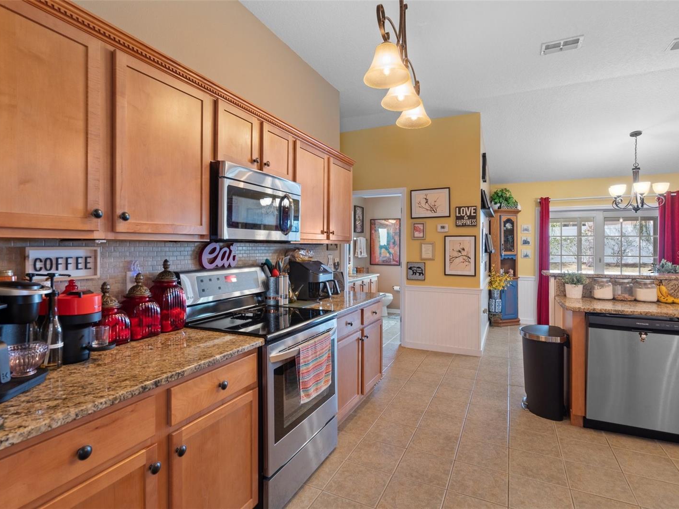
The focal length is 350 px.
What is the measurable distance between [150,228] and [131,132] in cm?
40

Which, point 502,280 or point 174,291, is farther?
point 502,280

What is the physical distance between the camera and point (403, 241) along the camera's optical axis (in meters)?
4.59

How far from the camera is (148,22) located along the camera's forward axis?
5.87 ft

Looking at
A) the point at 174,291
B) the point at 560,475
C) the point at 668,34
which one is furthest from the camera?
the point at 668,34

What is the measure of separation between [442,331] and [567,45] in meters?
3.14

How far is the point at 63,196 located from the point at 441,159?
3965 mm

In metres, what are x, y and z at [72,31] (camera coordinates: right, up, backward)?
(-0.97, 0.81, -1.26)

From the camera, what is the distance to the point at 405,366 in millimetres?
3874

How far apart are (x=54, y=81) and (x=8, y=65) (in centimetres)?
13

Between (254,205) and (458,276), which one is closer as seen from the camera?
(254,205)

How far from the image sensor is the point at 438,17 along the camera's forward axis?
2.53m

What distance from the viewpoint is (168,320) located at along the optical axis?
1710mm

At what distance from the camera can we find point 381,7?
1.75 meters

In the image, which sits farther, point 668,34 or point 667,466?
point 668,34

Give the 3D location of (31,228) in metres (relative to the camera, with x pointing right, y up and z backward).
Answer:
(-1.03, 0.09, -1.15)

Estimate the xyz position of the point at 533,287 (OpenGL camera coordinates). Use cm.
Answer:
(338, -58, -610)

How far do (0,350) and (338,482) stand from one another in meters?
1.73

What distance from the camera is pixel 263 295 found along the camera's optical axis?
2569 mm

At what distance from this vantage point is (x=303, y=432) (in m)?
1.92

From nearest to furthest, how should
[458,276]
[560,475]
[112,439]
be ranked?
[112,439], [560,475], [458,276]

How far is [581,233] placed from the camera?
19.8ft

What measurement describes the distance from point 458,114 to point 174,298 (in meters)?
3.90
